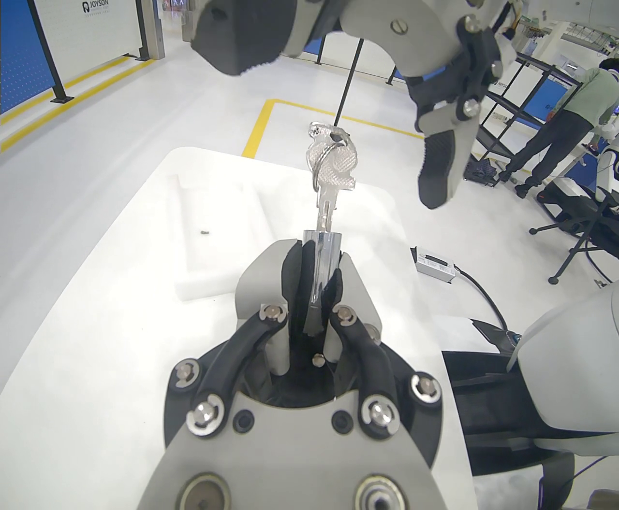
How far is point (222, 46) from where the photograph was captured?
9.7 centimetres

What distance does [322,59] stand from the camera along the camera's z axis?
4007 millimetres

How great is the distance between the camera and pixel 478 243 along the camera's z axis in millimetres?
1703

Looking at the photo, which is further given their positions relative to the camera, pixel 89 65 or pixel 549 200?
pixel 549 200

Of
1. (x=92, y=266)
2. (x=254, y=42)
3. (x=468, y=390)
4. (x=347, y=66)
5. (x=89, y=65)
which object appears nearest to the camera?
(x=254, y=42)

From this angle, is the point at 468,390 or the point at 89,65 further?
the point at 89,65

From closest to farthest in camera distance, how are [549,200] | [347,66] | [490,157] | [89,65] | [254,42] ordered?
[254,42], [89,65], [549,200], [490,157], [347,66]

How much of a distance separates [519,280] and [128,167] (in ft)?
8.963

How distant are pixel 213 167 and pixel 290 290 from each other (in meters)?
0.552

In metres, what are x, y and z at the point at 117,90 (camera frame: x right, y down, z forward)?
(-1.730, -1.644, 2.091)

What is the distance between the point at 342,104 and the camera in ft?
6.828

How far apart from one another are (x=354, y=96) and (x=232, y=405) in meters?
4.140

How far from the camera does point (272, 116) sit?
2314 millimetres

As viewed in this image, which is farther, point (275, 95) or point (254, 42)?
point (275, 95)

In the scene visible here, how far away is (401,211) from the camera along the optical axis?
1.761 m

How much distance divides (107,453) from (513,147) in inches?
197.89

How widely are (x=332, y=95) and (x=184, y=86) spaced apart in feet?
6.107

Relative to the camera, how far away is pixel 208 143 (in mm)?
1786

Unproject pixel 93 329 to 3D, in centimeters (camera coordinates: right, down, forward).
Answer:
(-26.9, 9.2, 29.2)

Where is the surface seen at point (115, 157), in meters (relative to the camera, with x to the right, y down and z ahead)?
(-1.195, -0.674, 1.466)

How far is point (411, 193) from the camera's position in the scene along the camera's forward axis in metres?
1.944

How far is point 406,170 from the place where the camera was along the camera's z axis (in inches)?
86.40

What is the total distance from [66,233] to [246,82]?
2733 mm
